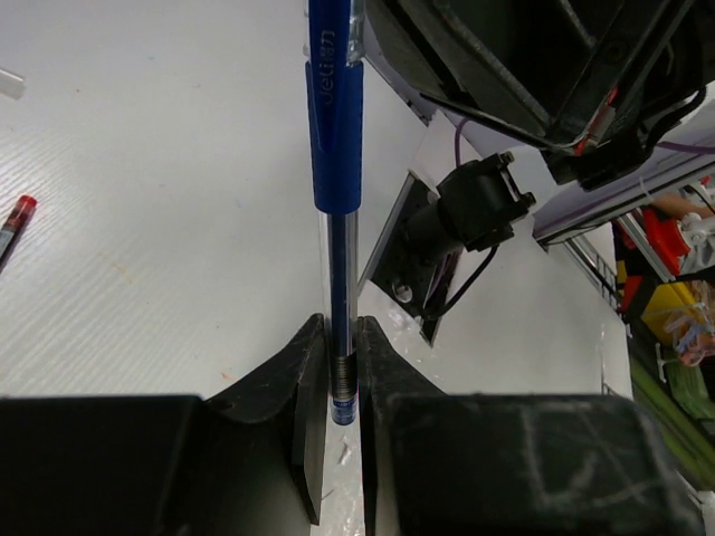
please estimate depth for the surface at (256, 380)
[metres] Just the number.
0.088
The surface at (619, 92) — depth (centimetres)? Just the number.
12.0
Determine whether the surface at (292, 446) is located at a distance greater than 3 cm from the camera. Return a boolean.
True
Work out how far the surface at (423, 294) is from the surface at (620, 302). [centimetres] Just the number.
63.1
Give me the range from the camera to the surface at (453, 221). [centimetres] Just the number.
45.5
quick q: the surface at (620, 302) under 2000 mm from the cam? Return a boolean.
True
